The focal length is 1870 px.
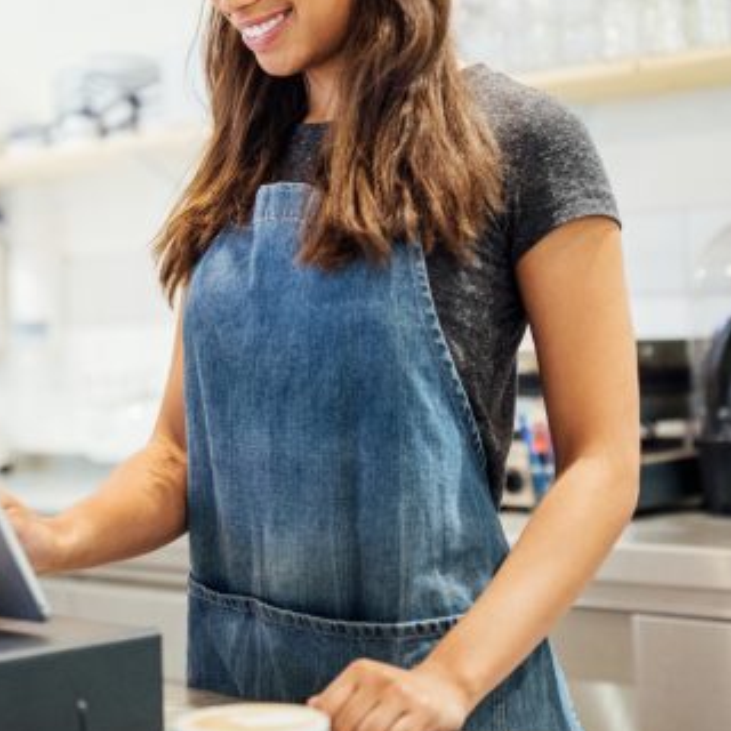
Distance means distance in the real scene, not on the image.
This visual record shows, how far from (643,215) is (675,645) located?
102cm

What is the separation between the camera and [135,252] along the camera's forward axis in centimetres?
425

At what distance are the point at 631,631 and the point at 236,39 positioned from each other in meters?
1.16

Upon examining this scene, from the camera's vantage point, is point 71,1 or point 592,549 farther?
point 71,1

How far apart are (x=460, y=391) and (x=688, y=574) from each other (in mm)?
987

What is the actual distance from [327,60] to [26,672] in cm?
73

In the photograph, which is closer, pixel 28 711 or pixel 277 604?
pixel 28 711

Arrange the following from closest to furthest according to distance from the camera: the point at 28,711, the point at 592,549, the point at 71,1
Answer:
1. the point at 28,711
2. the point at 592,549
3. the point at 71,1

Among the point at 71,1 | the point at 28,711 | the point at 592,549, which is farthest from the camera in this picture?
the point at 71,1

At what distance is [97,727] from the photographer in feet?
3.96

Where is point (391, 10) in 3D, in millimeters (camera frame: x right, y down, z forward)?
(24, -316, 1653)

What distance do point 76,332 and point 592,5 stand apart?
5.81 ft

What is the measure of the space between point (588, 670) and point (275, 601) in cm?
109

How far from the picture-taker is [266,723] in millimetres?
1052

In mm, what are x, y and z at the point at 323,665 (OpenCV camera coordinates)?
(-36, 249, 1574)

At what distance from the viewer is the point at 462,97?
1.61m

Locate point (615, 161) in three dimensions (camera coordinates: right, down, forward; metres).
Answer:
(0.44, -0.36, 3.33)

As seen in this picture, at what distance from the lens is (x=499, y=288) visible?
1.59 metres

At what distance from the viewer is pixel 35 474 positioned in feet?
14.1

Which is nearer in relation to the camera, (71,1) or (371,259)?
(371,259)

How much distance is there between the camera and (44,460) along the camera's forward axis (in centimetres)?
440

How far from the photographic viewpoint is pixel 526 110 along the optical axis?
1.59 m

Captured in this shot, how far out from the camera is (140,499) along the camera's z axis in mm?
1740
